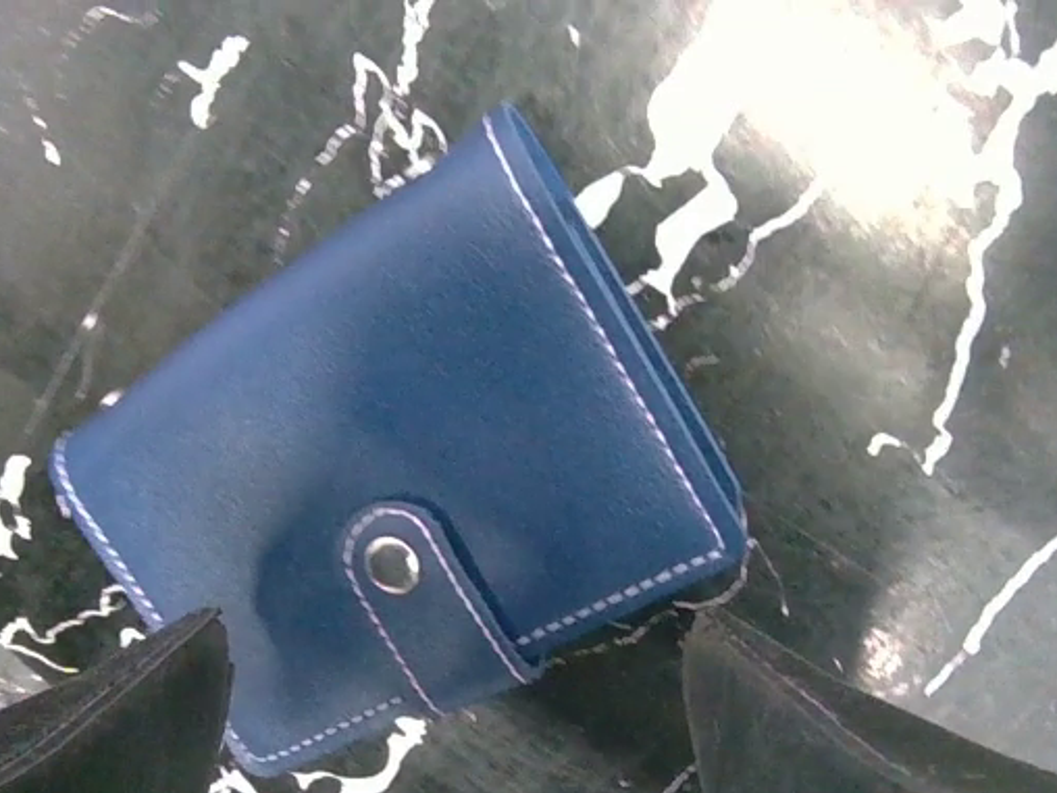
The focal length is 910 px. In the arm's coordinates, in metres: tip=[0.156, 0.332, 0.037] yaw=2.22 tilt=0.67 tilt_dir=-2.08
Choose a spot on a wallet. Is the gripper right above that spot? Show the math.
Wallet: pixel (410, 473)
Going straight down, the gripper lands at: (423, 609)
Error right in the image ≈ -0.002 m
Error up in the image ≈ 0.023 m
Image right, in the arm's axes = (cos(yaw), sin(yaw)) = (cos(2.22), sin(2.22)) = (-0.605, 0.797)
Image up, in the arm's axes = (-sin(yaw), cos(yaw)) = (-0.797, -0.605)
Move = error right × image right + error up × image up = -0.002 × (-0.605, 0.797) + 0.023 × (-0.797, -0.605) = (-0.017, -0.016) m
Goal = tip + move = (0.156, 0.332) + (-0.017, -0.016) = (0.139, 0.316) m
Length of the move = √((-0.017)² + (-0.016)²) = 0.023 m
Lined up (within 0.02 m)? 0.023 ≥ 0.02, so no
